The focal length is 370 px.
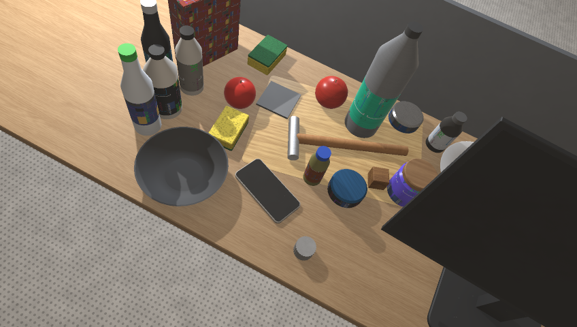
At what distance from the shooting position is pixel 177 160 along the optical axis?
0.82 metres

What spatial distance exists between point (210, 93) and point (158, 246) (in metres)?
0.77

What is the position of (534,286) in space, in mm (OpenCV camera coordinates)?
(392, 196, 590)

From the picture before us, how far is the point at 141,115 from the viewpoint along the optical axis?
77.6cm

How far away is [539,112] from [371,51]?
23.04 inches

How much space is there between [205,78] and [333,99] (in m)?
0.33

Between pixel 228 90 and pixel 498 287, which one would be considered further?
pixel 228 90

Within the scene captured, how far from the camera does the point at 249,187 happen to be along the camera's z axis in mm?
808

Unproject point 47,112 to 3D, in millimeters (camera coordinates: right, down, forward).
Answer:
(-539, -115, 829)

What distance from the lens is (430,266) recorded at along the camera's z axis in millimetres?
796

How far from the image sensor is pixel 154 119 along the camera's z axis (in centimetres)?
80.7

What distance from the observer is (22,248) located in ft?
4.41

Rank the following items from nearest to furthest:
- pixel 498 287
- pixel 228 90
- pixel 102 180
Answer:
pixel 498 287 → pixel 102 180 → pixel 228 90

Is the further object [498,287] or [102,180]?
[102,180]

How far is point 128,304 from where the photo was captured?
4.298 feet

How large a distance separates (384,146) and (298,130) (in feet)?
0.70

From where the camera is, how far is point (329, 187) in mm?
826
